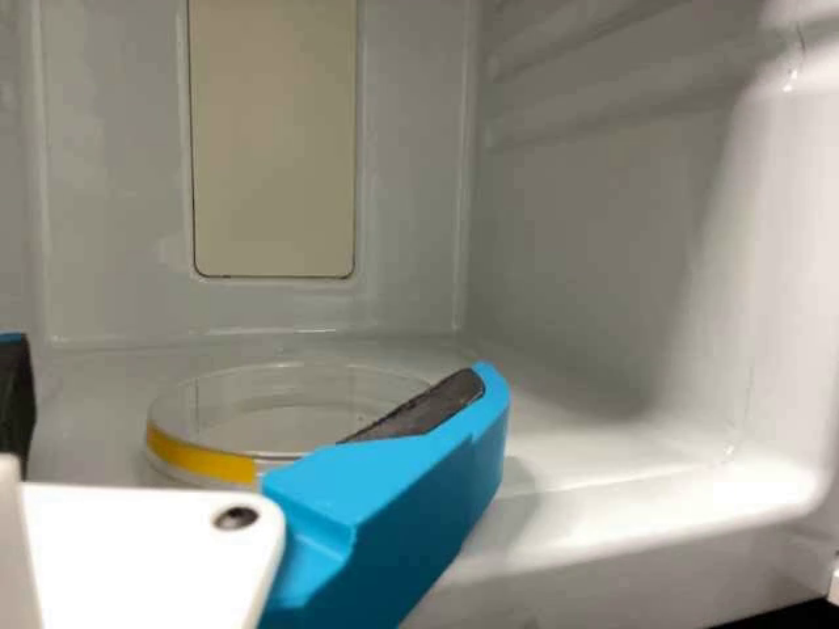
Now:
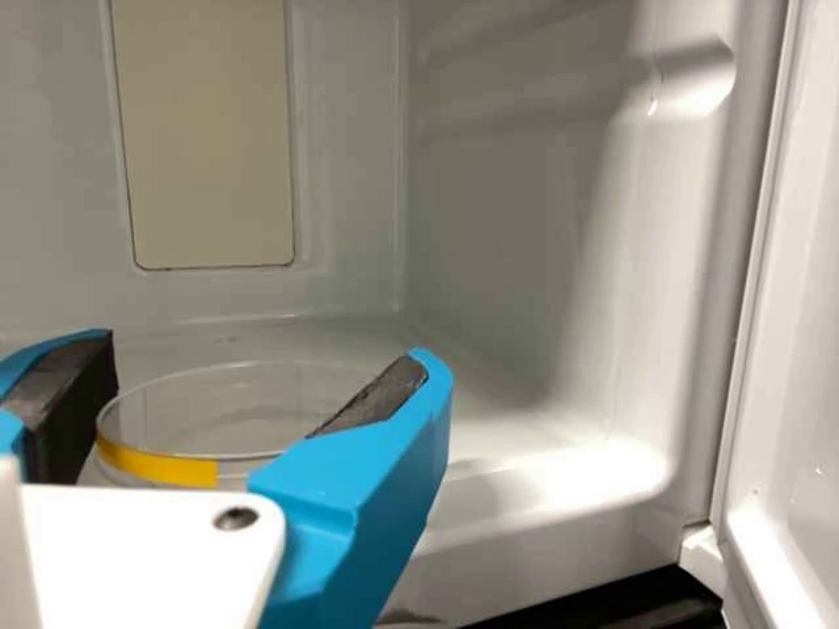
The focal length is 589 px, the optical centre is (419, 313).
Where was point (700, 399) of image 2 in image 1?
out of view
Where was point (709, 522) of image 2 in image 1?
out of view
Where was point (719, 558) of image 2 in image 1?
out of view
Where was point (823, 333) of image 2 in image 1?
out of view
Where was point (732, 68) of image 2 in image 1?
out of view
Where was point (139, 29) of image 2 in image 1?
out of view
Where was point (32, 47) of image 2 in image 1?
out of view
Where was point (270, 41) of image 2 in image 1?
out of view
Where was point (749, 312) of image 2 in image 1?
out of view
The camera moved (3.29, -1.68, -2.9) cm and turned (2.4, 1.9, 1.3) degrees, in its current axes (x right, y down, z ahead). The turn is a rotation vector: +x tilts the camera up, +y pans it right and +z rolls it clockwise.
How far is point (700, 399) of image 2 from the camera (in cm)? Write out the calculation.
Match in image 1: out of view, so can't triangulate
Depth ≈ 19.6 cm
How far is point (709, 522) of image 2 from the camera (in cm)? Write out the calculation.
Match in image 1: out of view, so can't triangulate
Depth ≈ 20.9 cm
